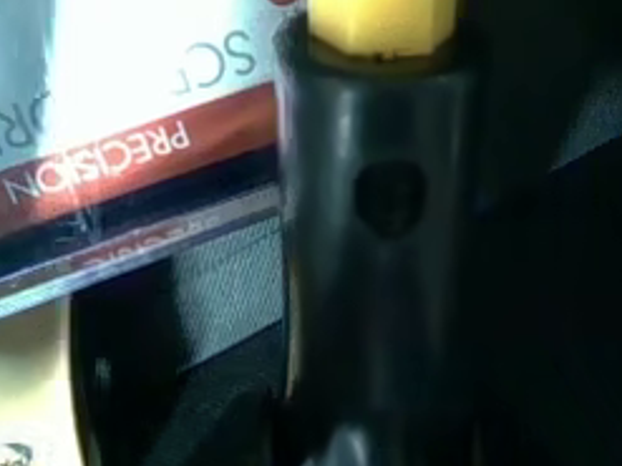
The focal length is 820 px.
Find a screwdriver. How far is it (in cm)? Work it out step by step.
Position in the image: (381, 59)
Edge pixels: (280, 147), (471, 149)
Span in the image = sqrt((471 - 280)^2 + (149 - 147)^2) = 191 px
Actual span ≈ 1.6 cm
Distance from the camera = focal length * actual span / span in the image = 820 * 1.6 / 191 = 6.9 cm
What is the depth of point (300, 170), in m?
0.068
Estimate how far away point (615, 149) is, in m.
0.147
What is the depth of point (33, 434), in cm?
10.6
